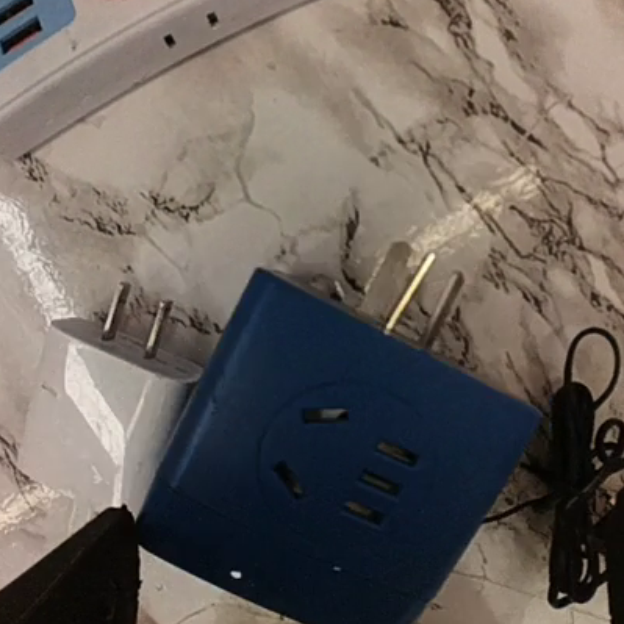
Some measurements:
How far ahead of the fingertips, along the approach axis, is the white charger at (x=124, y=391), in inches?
1.3 in ahead.
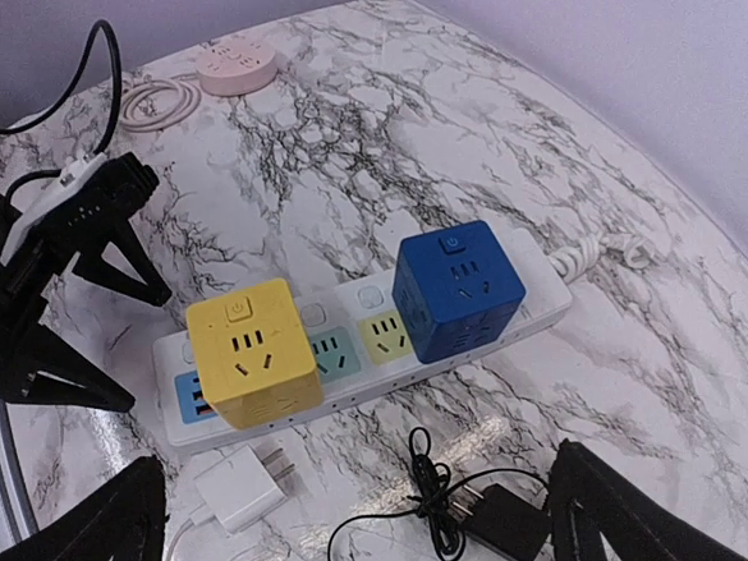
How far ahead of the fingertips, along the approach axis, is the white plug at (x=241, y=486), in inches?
3.5 in ahead.
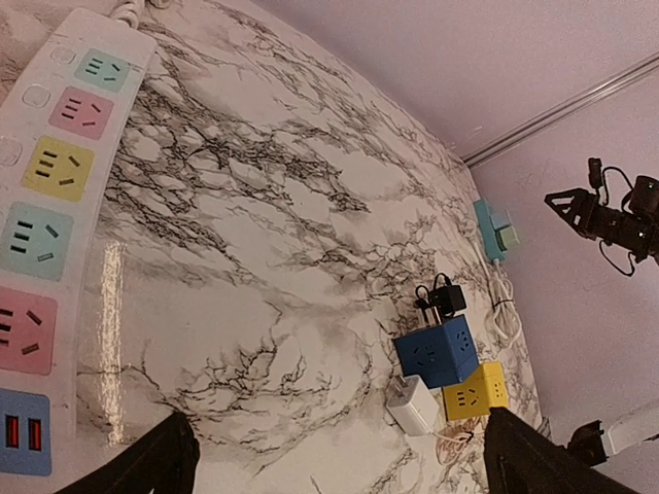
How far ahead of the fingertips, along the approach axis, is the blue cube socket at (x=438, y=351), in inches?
7.0 in ahead.
